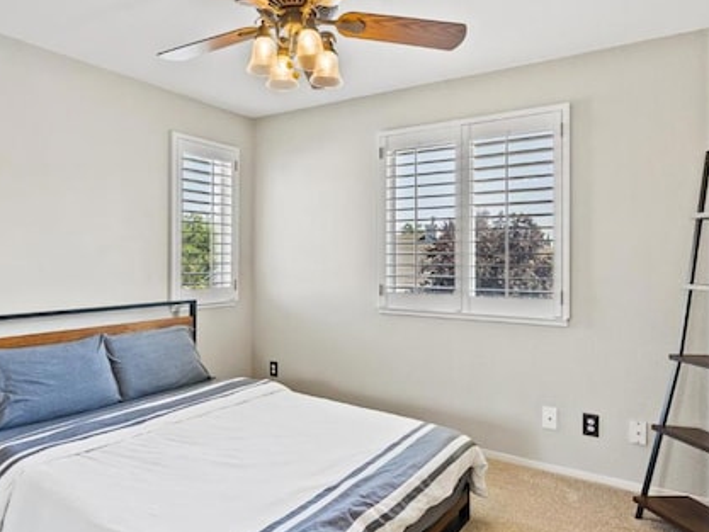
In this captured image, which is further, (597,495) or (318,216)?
(318,216)

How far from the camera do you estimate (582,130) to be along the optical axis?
121 inches

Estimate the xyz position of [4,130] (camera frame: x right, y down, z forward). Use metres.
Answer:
(-1.95, -0.76, 2.80)

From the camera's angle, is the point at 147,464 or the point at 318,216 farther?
the point at 318,216

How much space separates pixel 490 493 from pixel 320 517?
1.55 metres

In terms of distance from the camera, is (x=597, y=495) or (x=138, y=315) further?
(x=138, y=315)

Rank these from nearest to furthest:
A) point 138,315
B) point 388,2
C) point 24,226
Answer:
point 388,2, point 24,226, point 138,315

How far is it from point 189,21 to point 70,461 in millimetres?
2121

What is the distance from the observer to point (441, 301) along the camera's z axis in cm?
356

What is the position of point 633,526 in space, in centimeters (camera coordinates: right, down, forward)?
(136, 127, 261)

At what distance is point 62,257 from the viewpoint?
310cm

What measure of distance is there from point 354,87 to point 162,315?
2.13 meters

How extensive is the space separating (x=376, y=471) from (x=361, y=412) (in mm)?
733

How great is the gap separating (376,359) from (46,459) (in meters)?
2.28

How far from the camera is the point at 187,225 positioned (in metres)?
3.87

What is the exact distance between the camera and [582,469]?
123 inches

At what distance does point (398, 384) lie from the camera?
375 cm

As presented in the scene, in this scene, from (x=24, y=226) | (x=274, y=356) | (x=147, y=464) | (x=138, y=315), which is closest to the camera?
(x=147, y=464)

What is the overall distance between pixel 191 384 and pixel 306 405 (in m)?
0.84

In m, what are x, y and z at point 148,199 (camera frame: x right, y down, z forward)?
(-1.46, -0.47, 3.61)

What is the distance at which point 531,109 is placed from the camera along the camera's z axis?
3.22 m

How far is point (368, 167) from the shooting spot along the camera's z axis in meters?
3.86

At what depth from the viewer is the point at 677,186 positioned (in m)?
2.84
